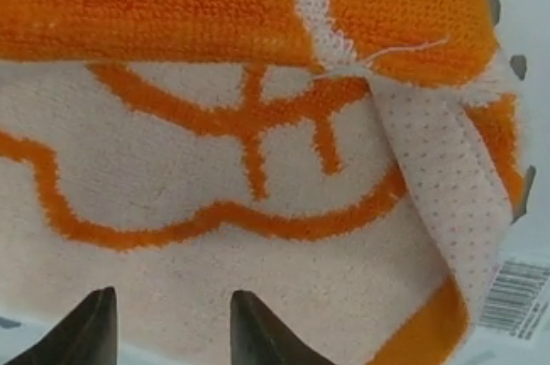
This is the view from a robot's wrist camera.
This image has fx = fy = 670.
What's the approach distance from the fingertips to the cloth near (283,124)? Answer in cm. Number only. 4
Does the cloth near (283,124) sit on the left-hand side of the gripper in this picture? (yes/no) no
